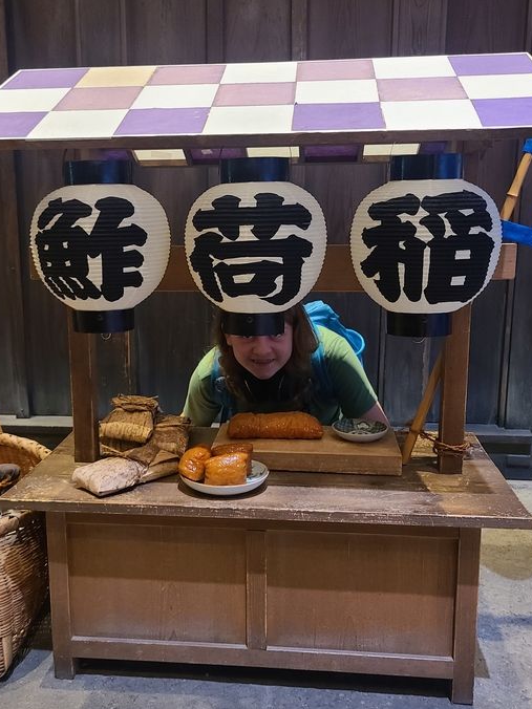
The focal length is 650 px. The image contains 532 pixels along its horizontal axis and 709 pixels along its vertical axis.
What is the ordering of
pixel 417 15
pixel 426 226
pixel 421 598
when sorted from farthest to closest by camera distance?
1. pixel 417 15
2. pixel 421 598
3. pixel 426 226

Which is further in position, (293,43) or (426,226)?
(293,43)

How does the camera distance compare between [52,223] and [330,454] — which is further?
[330,454]

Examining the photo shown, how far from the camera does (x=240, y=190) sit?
205 centimetres

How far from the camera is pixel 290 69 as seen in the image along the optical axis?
8.16ft

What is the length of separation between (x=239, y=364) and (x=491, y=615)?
5.39 ft

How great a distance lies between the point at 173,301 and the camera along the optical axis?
15.1ft

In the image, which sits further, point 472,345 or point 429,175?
point 472,345

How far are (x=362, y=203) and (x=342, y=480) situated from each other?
1.07 meters

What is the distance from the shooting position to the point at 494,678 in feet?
8.70

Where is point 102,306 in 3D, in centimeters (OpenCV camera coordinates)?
(-57, -17, 223)

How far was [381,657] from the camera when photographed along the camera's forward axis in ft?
8.16

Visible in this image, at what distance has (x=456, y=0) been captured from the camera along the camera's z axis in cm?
424

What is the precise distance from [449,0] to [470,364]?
244 centimetres

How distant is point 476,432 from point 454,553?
236 cm

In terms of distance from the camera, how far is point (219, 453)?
2509mm

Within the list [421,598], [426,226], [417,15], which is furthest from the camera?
[417,15]

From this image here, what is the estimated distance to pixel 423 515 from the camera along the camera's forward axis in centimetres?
228

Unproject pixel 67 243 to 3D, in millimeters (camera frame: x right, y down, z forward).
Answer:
(-659, -368, 2122)

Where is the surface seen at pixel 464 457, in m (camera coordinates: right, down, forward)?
(0.81, 0.42, 2.74)

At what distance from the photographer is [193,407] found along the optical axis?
11.6 feet

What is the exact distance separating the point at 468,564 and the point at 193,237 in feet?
4.95

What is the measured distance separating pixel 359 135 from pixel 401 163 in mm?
248
